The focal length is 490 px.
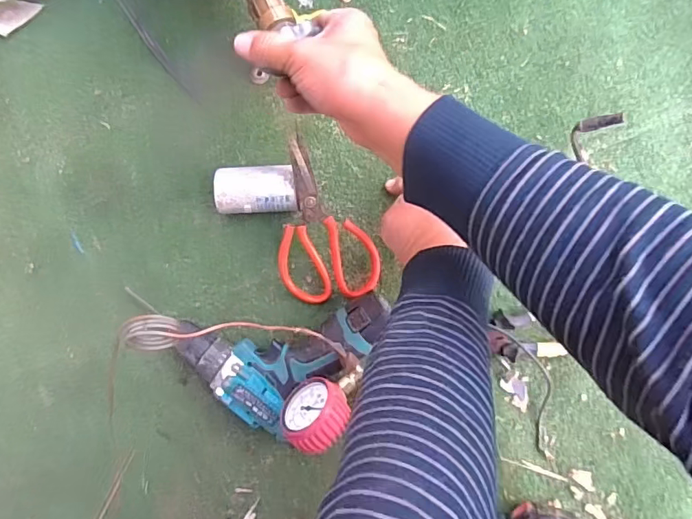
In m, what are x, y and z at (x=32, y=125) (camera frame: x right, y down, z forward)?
(-0.374, -0.160, 0.535)

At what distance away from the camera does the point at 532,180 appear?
0.268 meters

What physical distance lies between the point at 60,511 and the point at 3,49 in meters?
0.555

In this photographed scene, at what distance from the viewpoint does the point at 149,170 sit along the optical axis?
53.1cm

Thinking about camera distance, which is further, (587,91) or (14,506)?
(14,506)

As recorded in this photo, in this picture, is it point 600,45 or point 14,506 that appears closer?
point 600,45

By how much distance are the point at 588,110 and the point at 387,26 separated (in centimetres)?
22.8

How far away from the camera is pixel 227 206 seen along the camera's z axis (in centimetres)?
50.5

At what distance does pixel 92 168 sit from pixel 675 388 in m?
0.545

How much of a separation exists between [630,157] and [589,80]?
9.1 centimetres

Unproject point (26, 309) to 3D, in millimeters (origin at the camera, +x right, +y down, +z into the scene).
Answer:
(-380, 58, 556)

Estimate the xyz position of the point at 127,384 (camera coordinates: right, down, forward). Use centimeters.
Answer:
(-25.4, 14.1, 56.1)

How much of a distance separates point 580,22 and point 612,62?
2.16 inches

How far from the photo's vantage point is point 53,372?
22.20 inches

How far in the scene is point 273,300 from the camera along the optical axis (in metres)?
0.562

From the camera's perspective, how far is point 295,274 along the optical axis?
559mm

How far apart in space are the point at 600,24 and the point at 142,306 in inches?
23.22

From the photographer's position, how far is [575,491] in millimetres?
555

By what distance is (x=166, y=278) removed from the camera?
555 mm

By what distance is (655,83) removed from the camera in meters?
0.537
